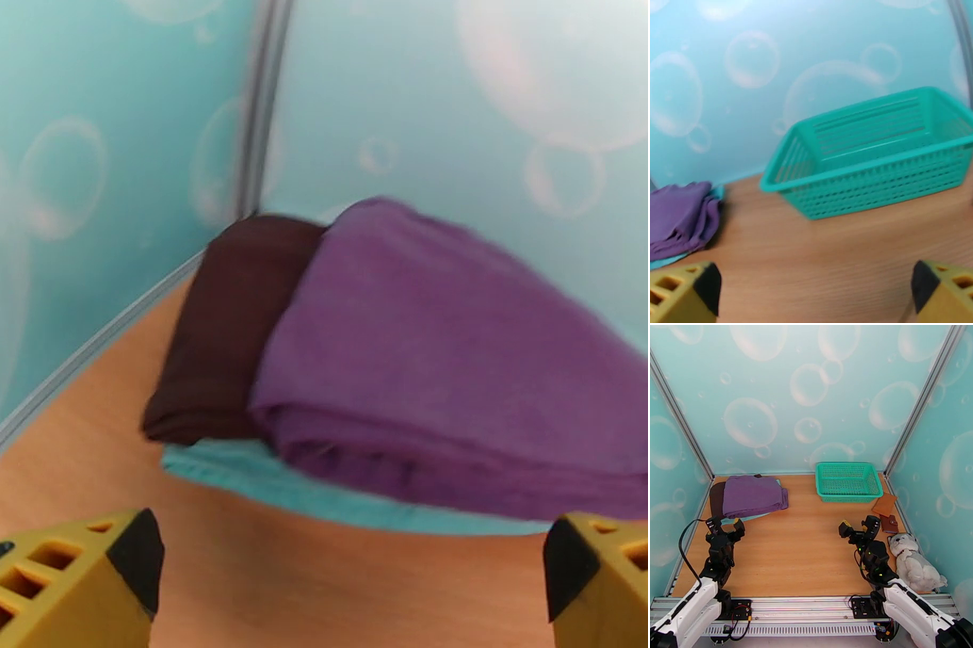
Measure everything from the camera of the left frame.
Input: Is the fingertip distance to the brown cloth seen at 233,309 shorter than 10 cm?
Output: nope
